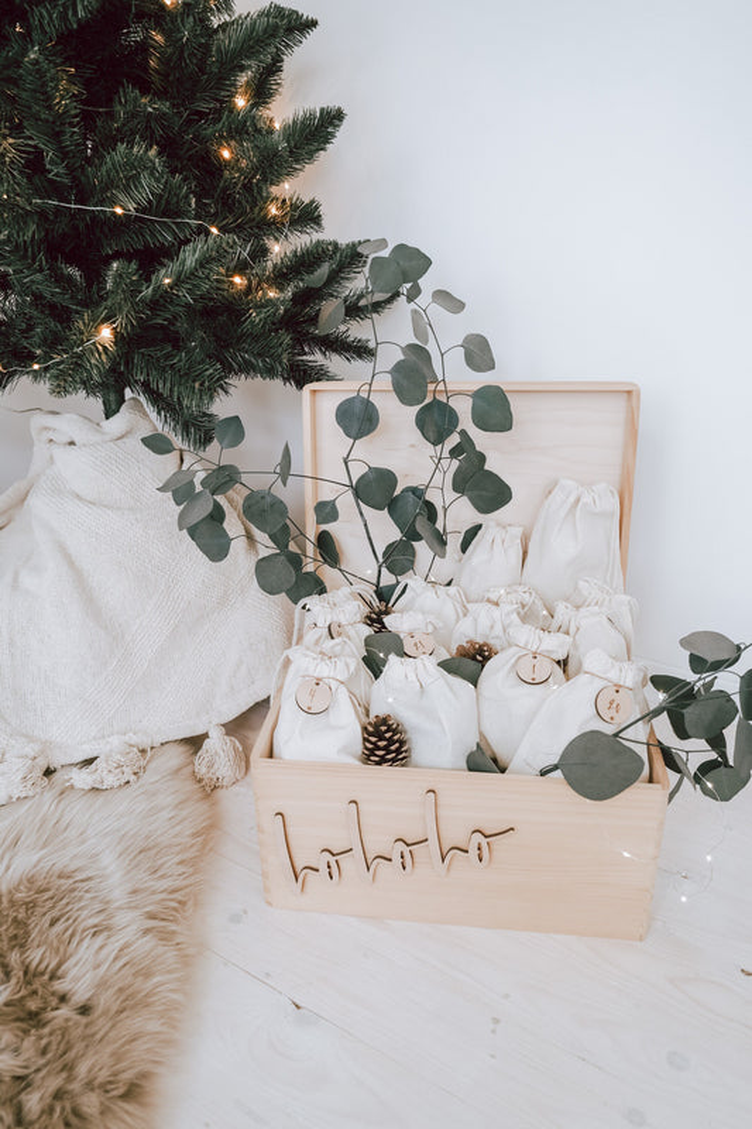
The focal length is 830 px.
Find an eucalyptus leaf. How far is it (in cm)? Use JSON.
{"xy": [600, 765], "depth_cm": 70.1}
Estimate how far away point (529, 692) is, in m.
0.838
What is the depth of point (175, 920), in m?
0.851
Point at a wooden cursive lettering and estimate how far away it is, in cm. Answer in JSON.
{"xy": [384, 860], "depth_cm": 81.6}
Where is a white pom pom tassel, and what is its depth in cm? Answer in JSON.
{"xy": [112, 769], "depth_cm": 101.3}
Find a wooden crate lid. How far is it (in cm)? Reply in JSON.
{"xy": [515, 455], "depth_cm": 107.0}
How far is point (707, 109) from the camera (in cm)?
95.8
